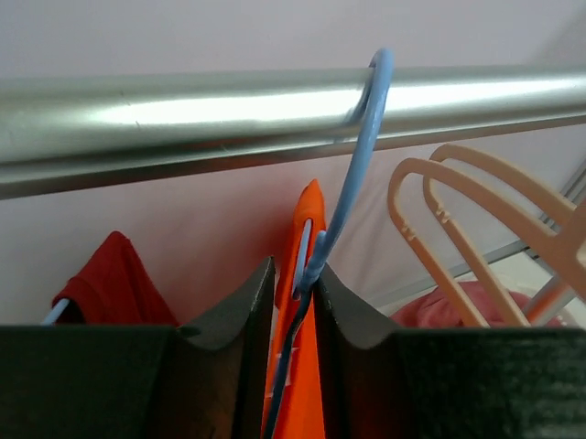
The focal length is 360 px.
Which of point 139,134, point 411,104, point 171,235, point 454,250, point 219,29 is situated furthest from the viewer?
point 454,250

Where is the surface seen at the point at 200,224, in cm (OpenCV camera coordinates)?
(-9.9, 0.2, 36.9)

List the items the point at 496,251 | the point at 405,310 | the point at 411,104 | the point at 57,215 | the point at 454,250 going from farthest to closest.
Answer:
the point at 496,251 > the point at 454,250 > the point at 405,310 > the point at 57,215 > the point at 411,104

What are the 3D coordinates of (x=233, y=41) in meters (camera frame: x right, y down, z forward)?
(-0.046, -0.135, 0.266)

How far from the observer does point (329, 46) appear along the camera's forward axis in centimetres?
30.3

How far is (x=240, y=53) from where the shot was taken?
273 mm

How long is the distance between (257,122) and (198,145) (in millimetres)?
15

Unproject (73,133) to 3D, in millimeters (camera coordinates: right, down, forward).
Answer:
(-43, -17, 69)

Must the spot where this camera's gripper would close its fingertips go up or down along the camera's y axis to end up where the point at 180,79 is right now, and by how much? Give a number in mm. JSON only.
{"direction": "up", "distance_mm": 50}

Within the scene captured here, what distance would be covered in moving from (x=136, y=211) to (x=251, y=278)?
0.807ft

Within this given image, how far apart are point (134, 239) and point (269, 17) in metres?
0.231

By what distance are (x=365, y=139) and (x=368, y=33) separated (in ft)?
0.893

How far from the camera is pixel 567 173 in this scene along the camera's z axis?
749mm

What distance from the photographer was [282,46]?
0.284m

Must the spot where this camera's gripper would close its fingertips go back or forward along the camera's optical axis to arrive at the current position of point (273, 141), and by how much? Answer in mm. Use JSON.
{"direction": "back", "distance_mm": 62}

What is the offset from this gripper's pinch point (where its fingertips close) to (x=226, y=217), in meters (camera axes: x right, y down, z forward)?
(-0.072, -0.023, 0.230)

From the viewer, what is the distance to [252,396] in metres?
0.067

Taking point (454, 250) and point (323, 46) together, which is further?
point (454, 250)

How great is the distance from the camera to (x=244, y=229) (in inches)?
15.93

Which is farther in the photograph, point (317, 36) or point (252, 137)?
point (317, 36)

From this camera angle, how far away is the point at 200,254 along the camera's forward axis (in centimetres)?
39.8

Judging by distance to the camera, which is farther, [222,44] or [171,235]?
[171,235]

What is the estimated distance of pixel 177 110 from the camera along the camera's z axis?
0.247 feet

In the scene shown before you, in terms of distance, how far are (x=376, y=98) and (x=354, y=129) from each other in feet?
0.033

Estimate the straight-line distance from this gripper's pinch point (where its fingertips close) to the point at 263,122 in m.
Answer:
0.078

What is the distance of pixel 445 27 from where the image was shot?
0.347 metres

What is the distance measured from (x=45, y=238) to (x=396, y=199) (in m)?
0.397
